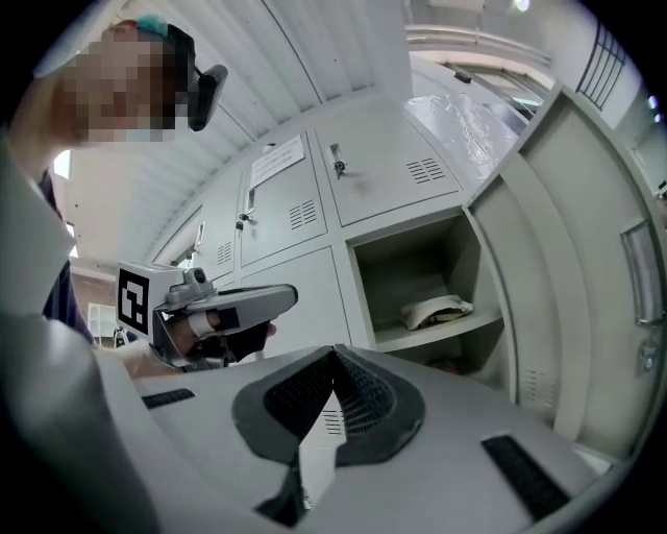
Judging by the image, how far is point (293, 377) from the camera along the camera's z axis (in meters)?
0.065

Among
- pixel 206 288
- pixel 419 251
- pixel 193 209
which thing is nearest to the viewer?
pixel 206 288

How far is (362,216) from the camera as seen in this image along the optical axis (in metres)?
0.303

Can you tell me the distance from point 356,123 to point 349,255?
16.29 inches

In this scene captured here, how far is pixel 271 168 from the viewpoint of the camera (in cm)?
45.0

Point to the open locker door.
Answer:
[614, 281]

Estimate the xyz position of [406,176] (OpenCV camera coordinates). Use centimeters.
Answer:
(15.3, -19.0, 28.7)

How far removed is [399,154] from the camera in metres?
0.303

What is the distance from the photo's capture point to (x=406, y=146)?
30.1cm

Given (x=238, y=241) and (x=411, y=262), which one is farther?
(x=411, y=262)

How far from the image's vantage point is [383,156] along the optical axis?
317 mm

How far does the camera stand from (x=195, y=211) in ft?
5.133

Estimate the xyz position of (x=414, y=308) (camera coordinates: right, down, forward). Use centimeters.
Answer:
(20.1, 10.3, 36.4)

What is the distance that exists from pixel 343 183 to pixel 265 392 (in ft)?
1.243

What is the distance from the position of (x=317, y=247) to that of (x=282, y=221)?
5.07 inches

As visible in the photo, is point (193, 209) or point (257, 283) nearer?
point (257, 283)

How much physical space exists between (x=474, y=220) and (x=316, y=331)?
0.359 m

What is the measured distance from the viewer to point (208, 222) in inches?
20.57
